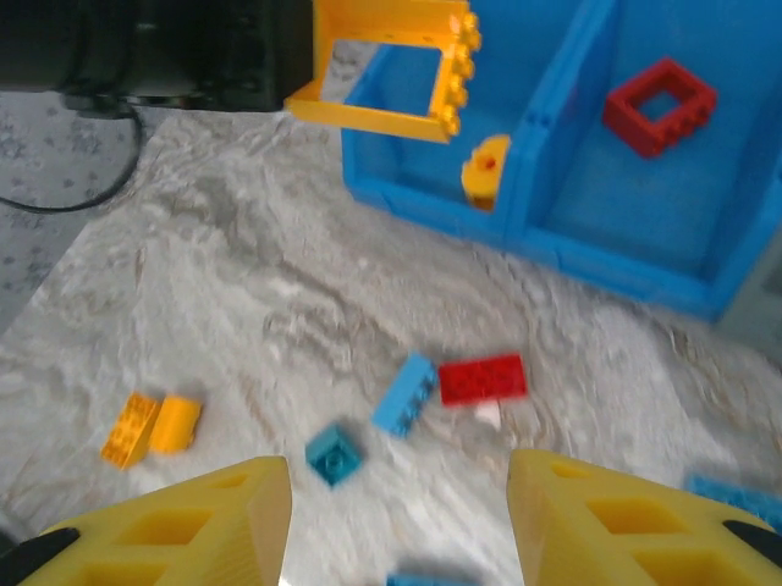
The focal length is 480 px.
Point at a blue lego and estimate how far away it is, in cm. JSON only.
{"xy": [413, 383], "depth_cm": 36.5}
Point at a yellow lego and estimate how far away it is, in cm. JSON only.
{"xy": [126, 446], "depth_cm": 42.3}
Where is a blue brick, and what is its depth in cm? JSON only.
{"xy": [764, 506], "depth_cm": 28.9}
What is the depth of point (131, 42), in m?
0.155
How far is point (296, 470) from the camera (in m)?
0.395
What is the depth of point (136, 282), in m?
0.518
